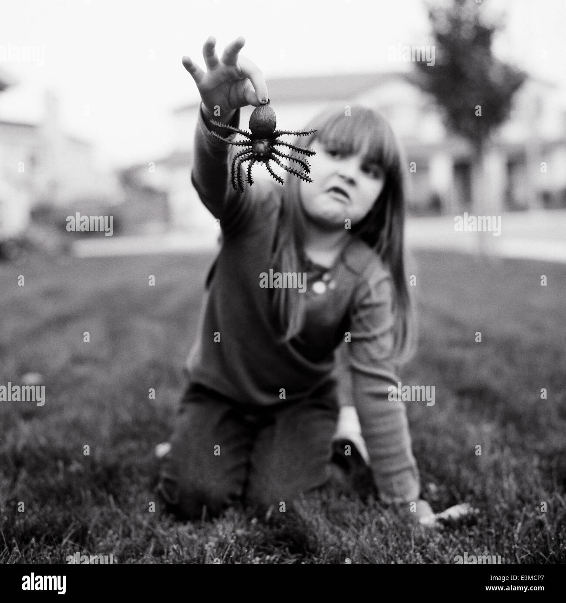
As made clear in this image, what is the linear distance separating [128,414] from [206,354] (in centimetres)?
72

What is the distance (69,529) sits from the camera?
169 centimetres

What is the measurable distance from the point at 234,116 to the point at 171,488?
44.6 inches

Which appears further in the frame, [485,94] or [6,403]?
[485,94]

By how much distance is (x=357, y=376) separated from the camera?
6.46ft

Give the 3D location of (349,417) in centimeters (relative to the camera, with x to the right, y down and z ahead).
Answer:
(25, 44, 247)

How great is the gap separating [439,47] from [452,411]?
672 cm

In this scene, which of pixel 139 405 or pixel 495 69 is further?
pixel 495 69

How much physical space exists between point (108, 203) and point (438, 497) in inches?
926

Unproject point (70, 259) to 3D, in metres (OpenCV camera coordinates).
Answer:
(-4.01, -0.80, 12.14)

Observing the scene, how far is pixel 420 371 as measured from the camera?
3.37 meters

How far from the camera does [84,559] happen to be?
1552 mm

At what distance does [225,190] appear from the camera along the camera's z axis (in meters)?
1.61

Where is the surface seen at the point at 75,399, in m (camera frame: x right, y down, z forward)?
(-0.94, 0.44, 2.91)

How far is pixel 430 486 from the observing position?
1979mm

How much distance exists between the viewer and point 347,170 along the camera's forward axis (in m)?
1.84

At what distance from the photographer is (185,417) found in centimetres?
214

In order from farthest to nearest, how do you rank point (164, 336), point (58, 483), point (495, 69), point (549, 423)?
point (495, 69) > point (164, 336) > point (549, 423) > point (58, 483)

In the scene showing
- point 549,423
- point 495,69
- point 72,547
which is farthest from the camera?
point 495,69

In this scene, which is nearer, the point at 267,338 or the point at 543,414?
the point at 267,338

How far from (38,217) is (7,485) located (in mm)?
15219

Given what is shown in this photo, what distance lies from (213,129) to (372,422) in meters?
0.98

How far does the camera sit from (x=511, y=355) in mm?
3551
